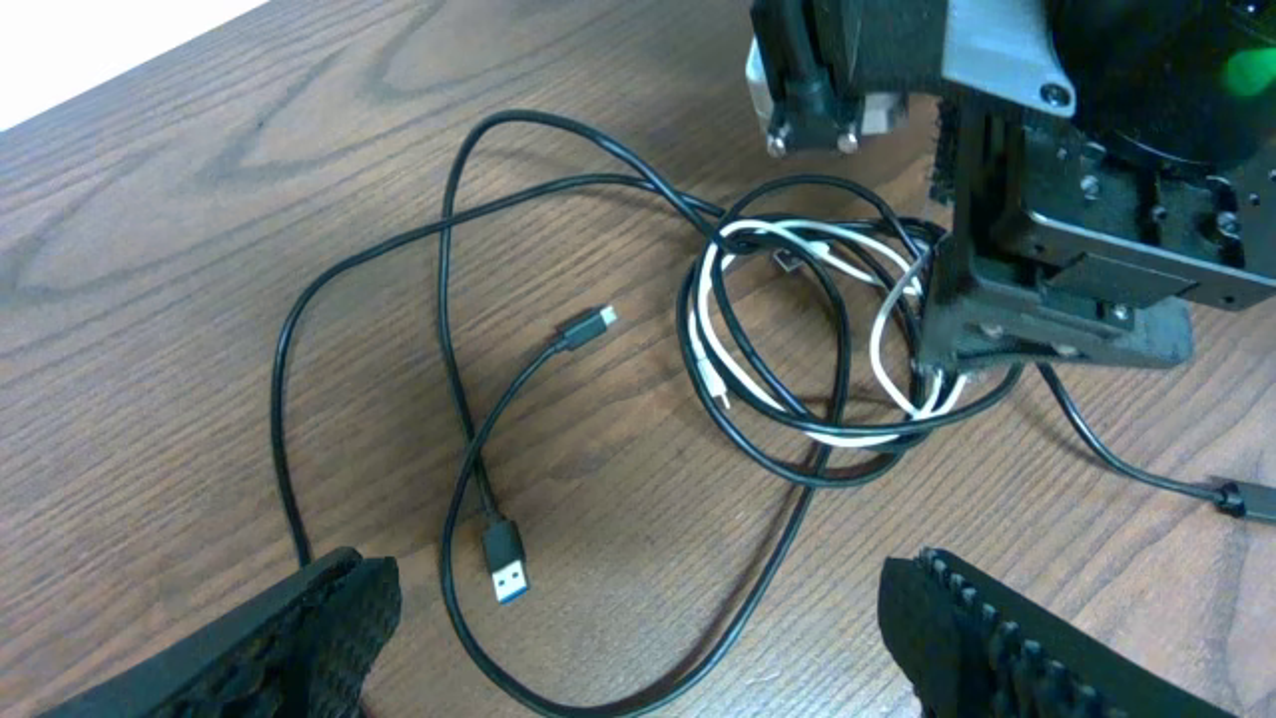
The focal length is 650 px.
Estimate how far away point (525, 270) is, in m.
0.313
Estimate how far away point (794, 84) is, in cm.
16.3
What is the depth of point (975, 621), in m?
0.074
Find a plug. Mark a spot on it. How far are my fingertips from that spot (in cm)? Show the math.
Where the fingertips would meet: at (636, 588), depth ≈ 9.5 cm
Plug: at (503, 541), depth ≈ 25.6 cm
Ahead = object depth - fingertip depth = 25.6 - 9.5 = 16.1 cm
Right of the fingertips ≈ -5.4 cm
Down from the fingertips ≈ 3.8 cm
Straight-line distance = √(ahead² + right² + down²) = √(16.1² + (-5.4)² + 3.8²) = 17.4 cm
